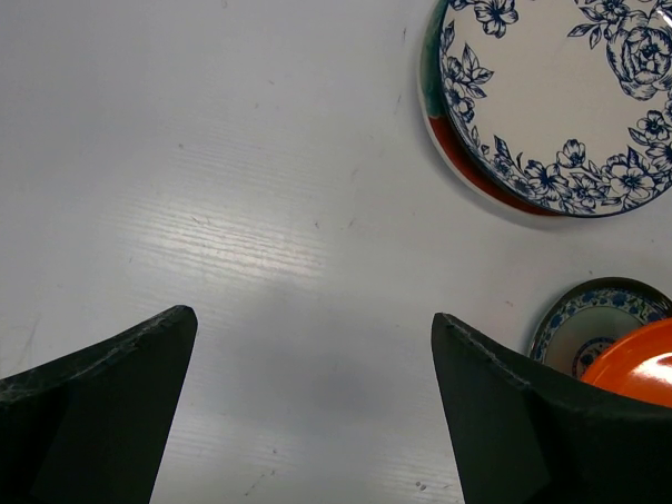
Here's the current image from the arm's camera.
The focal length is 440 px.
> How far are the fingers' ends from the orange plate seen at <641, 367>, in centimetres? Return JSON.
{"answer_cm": 29.2}
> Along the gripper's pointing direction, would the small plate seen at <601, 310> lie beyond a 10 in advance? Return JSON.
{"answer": false}
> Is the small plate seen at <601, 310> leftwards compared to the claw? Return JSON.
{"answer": false}
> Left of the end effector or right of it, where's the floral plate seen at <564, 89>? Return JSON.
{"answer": "right"}
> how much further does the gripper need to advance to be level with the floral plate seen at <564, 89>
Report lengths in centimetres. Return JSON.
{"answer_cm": 23.3}
